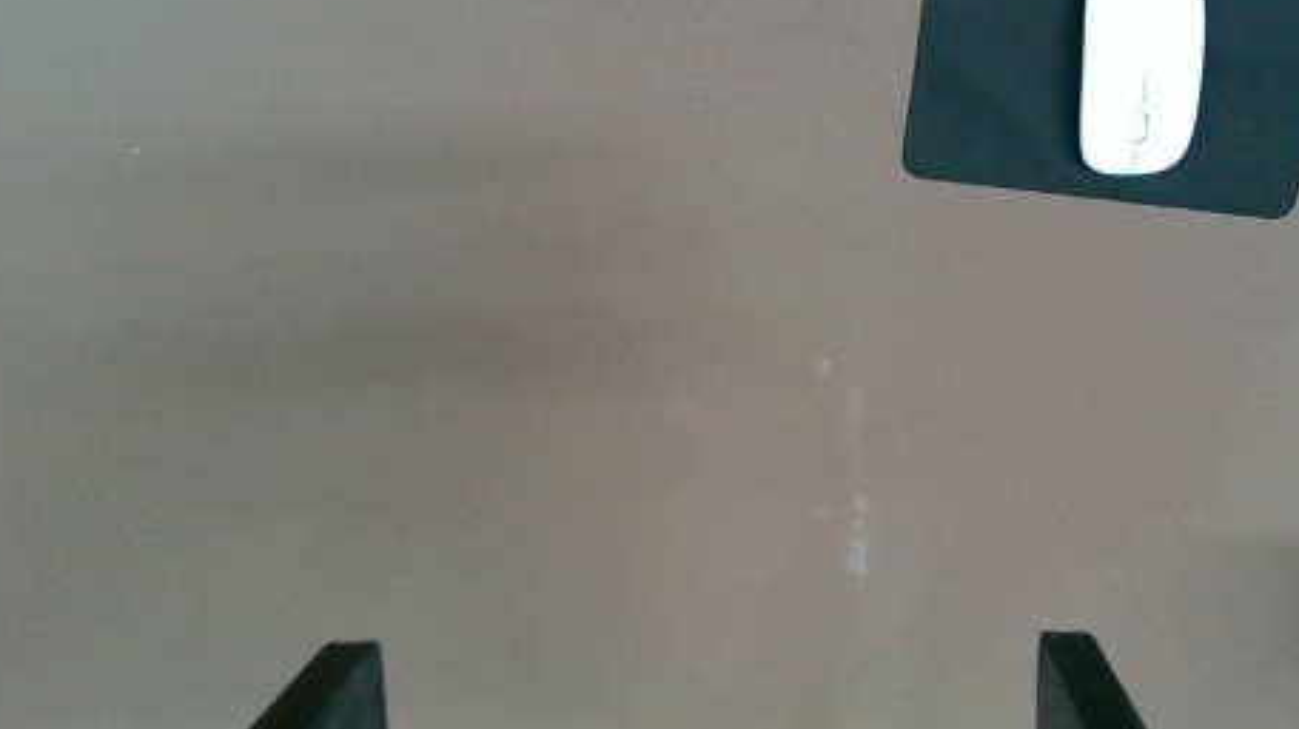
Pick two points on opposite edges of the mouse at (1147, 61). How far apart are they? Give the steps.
Actual span ~ 5.8 cm
Opposite edges: (1083, 61), (1203, 61)
Apparent span = 1203 - 1083 = 120 px
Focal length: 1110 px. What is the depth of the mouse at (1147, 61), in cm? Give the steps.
Depth = focal length * actual span / apparent span = 1110 * 5.8 / 120 = 53.6 cm
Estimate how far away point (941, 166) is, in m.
0.572
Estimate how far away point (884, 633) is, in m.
0.648
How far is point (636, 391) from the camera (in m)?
0.607
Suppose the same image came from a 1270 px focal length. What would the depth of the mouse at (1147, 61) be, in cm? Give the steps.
Depth = focal length * actual span / apparent span = 1270 * 5.8 / 120 = 61.4 cm
